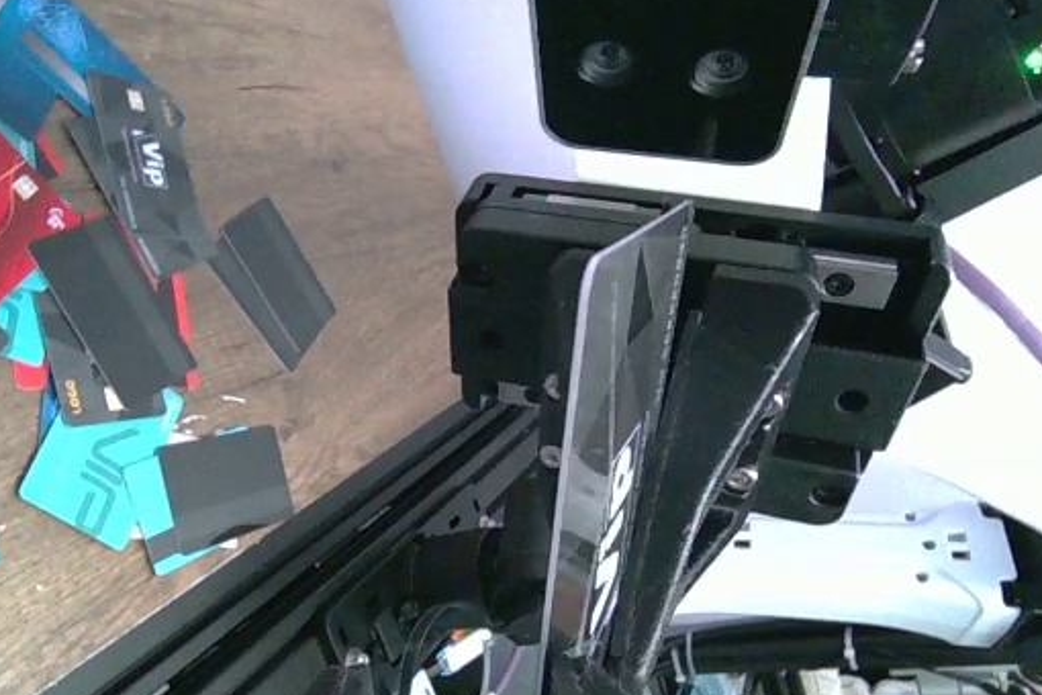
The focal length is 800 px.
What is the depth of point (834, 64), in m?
0.13
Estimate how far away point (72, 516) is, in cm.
34.3
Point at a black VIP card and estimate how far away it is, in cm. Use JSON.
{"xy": [135, 140], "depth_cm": 41.8}
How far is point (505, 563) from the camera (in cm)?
45.1
